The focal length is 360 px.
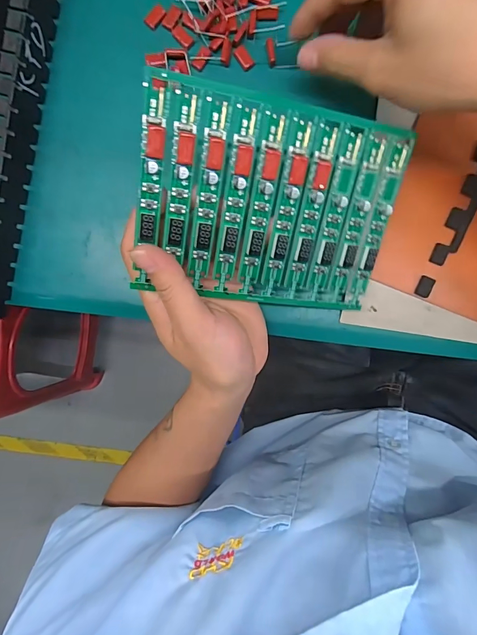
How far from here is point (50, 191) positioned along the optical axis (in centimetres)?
29.6

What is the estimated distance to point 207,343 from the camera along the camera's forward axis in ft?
0.733

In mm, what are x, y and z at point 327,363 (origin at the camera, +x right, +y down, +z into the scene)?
(126, 64, 513)

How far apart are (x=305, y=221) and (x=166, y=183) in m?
0.091

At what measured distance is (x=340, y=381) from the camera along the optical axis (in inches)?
20.39

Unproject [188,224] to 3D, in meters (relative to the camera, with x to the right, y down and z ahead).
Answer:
(-0.031, -0.057, 0.222)

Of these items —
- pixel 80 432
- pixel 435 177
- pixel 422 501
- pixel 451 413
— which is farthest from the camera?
pixel 80 432

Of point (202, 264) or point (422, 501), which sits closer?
point (202, 264)

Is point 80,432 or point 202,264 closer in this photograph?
point 202,264

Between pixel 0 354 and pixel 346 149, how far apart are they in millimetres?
663

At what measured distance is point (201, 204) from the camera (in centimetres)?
21.8

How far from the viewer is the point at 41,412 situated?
3.512 ft

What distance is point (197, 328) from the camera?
0.221 m

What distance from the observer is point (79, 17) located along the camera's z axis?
27.9 centimetres

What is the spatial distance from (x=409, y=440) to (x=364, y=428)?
43mm

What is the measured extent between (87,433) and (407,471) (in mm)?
1029

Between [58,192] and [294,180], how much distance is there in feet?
0.656

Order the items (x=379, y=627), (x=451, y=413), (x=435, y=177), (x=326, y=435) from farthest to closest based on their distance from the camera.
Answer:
(x=451, y=413) > (x=326, y=435) > (x=435, y=177) > (x=379, y=627)

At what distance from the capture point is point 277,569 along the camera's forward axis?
0.231 metres

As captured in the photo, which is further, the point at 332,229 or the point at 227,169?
the point at 332,229

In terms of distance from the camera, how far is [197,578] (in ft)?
0.778

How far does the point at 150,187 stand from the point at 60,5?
189mm

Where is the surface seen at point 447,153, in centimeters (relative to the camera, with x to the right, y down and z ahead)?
(16.0, -12.5, 27.7)
